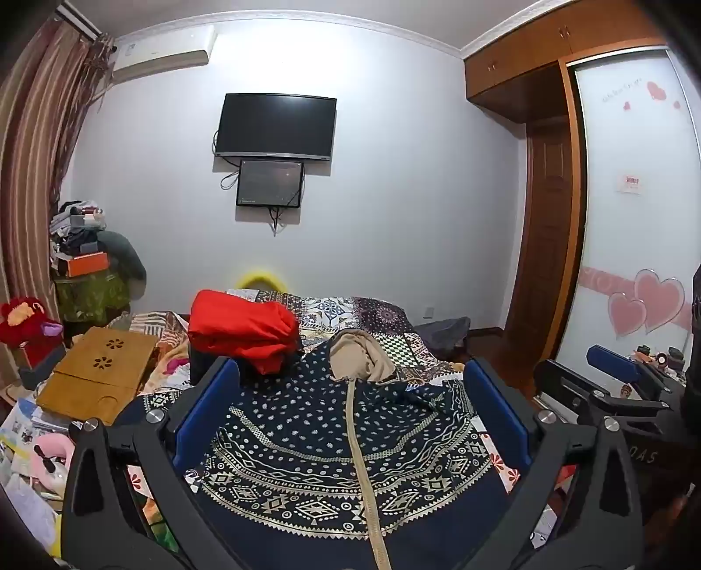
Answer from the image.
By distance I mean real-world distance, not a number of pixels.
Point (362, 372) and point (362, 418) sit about 15 cm from each other.
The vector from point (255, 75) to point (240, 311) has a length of 168 cm.
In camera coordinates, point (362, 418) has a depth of 48 cm.
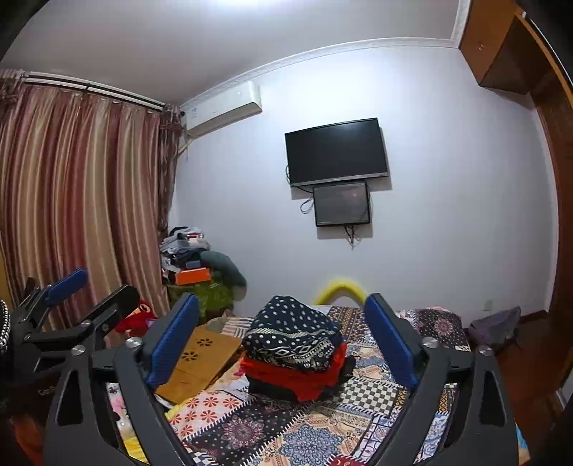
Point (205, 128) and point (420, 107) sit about 197 cm from each other.
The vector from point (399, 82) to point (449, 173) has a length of 81 cm.
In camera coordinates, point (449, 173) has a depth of 119 cm.
